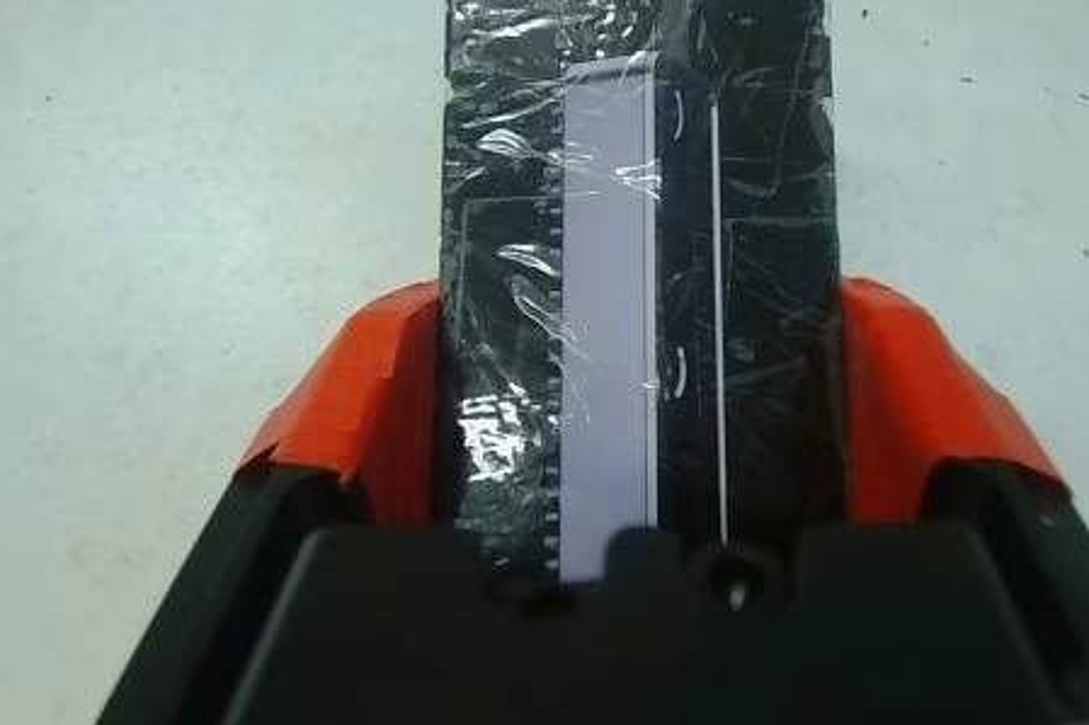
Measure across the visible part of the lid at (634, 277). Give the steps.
Actual size: about 5.9 cm
Edge pixels: (442, 277), (837, 277)
Apparent size = 837 - 442 = 395 px
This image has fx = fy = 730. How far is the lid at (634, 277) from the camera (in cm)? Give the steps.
Depth = focal length * actual size / apparent size = 730 * 5.9 / 395 = 10.9 cm
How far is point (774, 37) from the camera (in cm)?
11.3
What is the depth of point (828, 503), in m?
0.101
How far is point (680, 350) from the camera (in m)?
0.103
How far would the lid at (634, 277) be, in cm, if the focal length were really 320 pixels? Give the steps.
Depth = focal length * actual size / apparent size = 320 * 5.9 / 395 = 4.8 cm
